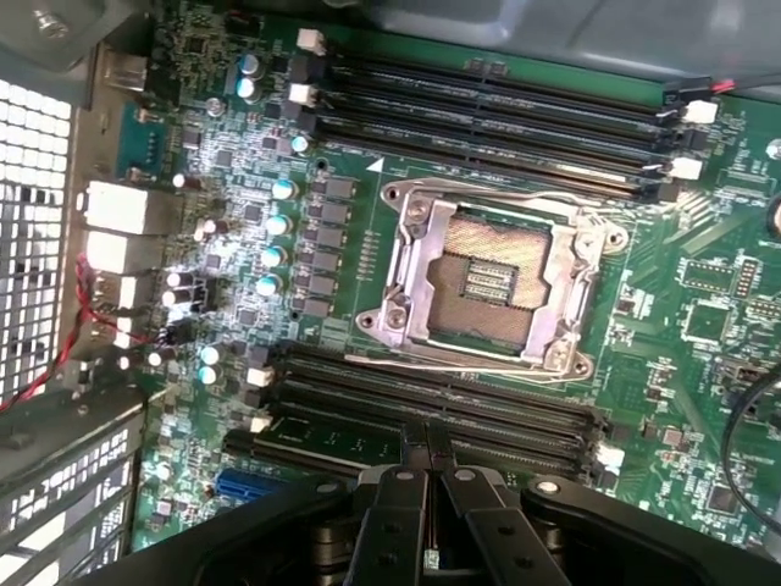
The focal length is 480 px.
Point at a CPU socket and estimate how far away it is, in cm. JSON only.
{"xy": [492, 274], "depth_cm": 20.1}
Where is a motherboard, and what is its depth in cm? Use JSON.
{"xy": [521, 253], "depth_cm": 19.9}
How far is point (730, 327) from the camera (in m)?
0.20
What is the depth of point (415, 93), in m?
0.19
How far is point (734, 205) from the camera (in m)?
0.19
